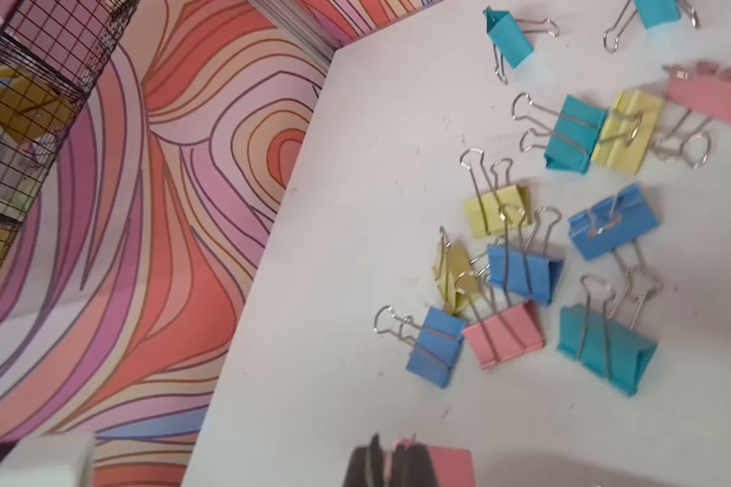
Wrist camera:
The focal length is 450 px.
As the crow flies, the yellow clip at (636, 113) to the pink clip at (724, 94) is 51 millimeters.
The pink clip at (724, 94) appears at a camera distance of 286 millimeters.
The camera depth at the blue clip at (618, 219) is 300 millimeters.
In this image, the depth of the yellow clip at (636, 113) is roughly 309 millimeters.
Measured across, the blue clip at (618, 219) comes to 32 millimeters.
